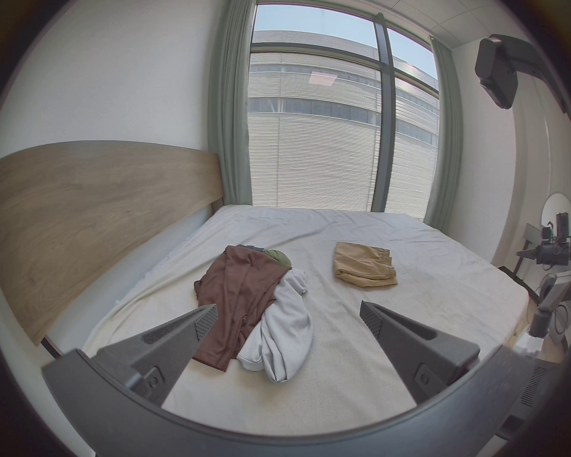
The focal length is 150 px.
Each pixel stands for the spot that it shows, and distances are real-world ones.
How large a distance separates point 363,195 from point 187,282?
1679 mm

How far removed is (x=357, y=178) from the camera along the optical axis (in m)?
1.464

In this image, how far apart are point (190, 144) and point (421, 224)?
2040mm

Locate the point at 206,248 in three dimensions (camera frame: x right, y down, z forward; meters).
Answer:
(-0.356, 0.088, 0.649)

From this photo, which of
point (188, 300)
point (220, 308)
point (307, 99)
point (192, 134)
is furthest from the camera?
point (307, 99)

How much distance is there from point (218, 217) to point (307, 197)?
34.26 inches

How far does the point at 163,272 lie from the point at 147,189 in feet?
1.137

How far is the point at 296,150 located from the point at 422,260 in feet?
4.287

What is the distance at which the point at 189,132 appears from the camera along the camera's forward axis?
0.838 metres

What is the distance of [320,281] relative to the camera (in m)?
0.505

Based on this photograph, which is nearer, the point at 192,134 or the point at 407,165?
the point at 192,134

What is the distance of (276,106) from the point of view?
1210mm

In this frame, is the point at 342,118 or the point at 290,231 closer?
the point at 290,231

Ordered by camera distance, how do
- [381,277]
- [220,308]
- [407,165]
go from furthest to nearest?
[407,165] > [381,277] > [220,308]

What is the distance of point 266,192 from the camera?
147.4 centimetres

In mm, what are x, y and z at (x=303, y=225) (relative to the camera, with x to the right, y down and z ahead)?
(115, -26, 995)

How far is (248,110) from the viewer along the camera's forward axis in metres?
1.209

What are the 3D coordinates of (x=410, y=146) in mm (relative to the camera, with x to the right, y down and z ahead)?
(1360, -897, 1260)

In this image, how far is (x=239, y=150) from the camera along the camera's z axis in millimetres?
1175

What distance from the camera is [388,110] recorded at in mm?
1125

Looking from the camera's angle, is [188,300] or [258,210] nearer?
[188,300]

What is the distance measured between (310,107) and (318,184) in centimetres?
76.3

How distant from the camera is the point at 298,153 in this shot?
4.497ft
